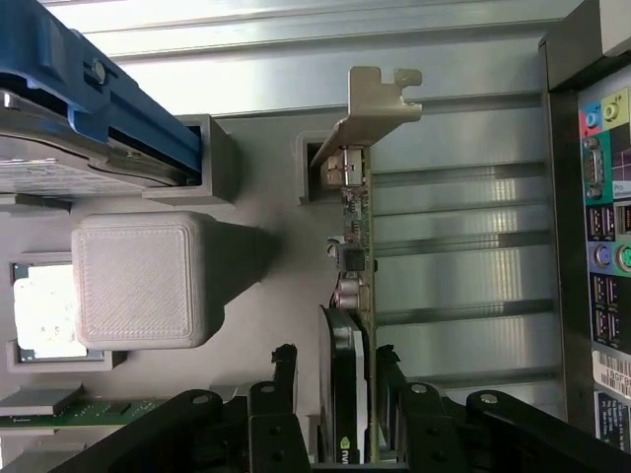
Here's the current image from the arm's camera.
Report the depth value at the point at <484, 363>. [centimeters]
That's 22.3 cm.
I want to know how far the point at <273, 431> is from the camera. [centimeters]
Approximately 8.4 cm.
How far apart are the point at <303, 179> and the point at <559, 404> in real space, point to point in centimeters?
They're about 19.2 cm apart.
If you stretched a string from the point at <273, 431> straight to the point at <382, 167>, how long would it be in centimeters?
roughly 16.9 cm
closer to camera: the point at <203, 167> or the point at <559, 404>?
The point at <203, 167>, by the look of it.
what depth is the point at <303, 179> at
[centimeters]
Roughly 17.8 cm.
How far away does the point at <26, 360> sit from the point where this was shot in centimeters?
21.0 cm, roughly.
For this image, is the point at <382, 167> less than 30 cm away from the camera?
yes
